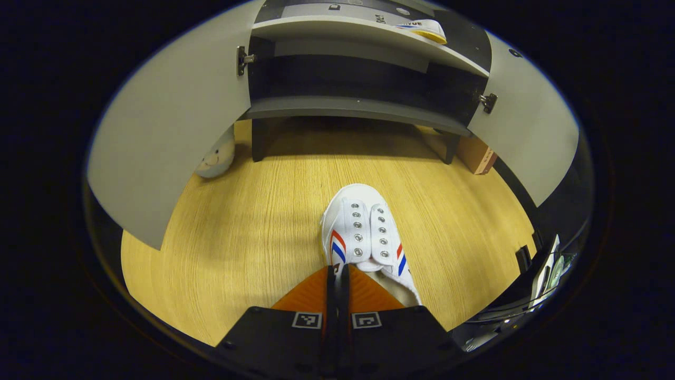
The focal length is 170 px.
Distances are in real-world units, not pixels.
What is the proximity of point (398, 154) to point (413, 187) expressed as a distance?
0.375ft

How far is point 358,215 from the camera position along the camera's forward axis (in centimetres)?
17.8

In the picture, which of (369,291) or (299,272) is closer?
(369,291)

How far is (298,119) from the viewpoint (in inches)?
17.39

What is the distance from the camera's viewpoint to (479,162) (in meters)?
0.336

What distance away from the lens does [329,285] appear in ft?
0.352

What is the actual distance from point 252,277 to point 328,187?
7.92 inches

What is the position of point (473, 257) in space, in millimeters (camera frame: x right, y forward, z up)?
(244, 205, -135)

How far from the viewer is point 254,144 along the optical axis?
0.283 meters

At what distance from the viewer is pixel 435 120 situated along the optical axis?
10.40 inches

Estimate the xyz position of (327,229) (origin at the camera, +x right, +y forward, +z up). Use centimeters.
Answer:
(-1.0, 17.2, -4.5)

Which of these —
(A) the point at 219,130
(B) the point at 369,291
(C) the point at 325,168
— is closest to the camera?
(B) the point at 369,291

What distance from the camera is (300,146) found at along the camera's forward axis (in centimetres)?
35.5

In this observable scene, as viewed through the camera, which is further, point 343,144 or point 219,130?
point 343,144

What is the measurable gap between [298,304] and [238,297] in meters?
0.146

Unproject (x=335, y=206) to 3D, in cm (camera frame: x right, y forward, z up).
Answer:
(-0.2, 18.9, -1.9)

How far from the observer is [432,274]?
192mm

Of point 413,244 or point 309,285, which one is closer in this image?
point 309,285

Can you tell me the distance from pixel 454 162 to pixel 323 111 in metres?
0.393

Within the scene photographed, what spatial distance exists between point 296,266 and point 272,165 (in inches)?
8.54

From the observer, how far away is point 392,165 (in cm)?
34.2

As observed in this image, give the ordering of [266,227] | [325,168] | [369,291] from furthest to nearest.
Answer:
[325,168] > [266,227] > [369,291]

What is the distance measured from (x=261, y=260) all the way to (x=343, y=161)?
251 mm
